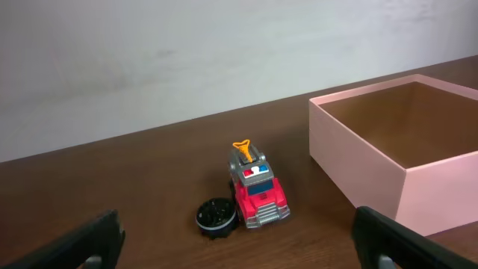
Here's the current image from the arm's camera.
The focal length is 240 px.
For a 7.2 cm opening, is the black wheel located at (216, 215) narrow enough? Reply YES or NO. YES
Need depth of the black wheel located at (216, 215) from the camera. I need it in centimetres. The black wheel located at (216, 215) lies at roughly 30.5 cm from the camera.
